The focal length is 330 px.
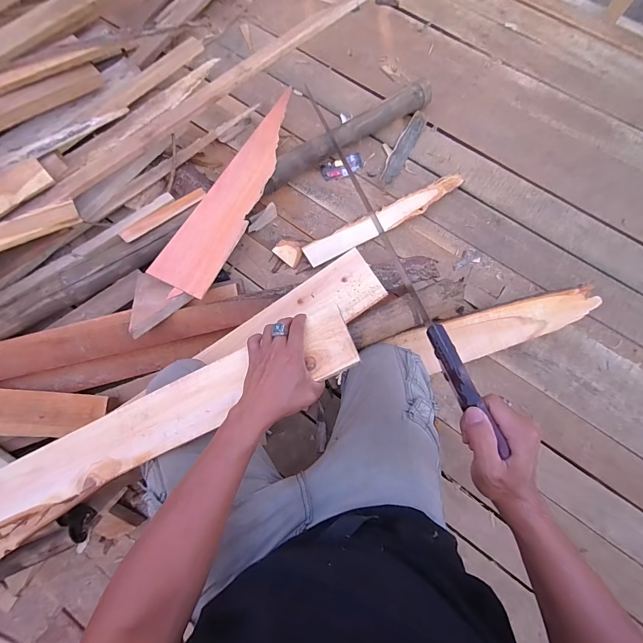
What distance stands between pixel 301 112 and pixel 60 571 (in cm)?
125.9

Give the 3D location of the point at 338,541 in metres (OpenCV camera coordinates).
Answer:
(0.019, 0.247, 0.373)

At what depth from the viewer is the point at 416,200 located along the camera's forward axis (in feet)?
2.839

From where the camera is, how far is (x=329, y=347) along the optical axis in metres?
0.450

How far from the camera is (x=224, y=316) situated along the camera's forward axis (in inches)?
27.66

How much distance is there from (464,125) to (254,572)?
1.116 m

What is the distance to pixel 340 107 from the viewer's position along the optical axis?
96.4 cm

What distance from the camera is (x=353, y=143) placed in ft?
2.928

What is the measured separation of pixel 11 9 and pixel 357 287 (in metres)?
1.052

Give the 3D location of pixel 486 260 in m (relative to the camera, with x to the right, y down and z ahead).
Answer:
(0.419, -0.155, 0.847)

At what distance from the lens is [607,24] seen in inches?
39.40

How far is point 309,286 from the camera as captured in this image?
2.174ft

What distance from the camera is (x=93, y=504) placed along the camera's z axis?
685 mm

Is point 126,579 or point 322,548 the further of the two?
point 322,548

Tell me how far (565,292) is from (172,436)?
83.6 centimetres

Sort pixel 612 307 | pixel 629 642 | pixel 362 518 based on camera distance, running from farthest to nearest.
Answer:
pixel 612 307 → pixel 362 518 → pixel 629 642

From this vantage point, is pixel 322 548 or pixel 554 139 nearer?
pixel 322 548

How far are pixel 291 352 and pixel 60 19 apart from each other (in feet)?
3.314

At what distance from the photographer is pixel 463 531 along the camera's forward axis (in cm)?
70.0

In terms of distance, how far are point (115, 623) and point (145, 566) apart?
3.8cm

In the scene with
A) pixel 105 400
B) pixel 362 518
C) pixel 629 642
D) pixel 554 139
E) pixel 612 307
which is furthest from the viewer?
pixel 554 139

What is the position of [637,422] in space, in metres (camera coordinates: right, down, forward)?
(0.690, 0.220, 0.726)

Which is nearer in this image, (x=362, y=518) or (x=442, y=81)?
(x=362, y=518)
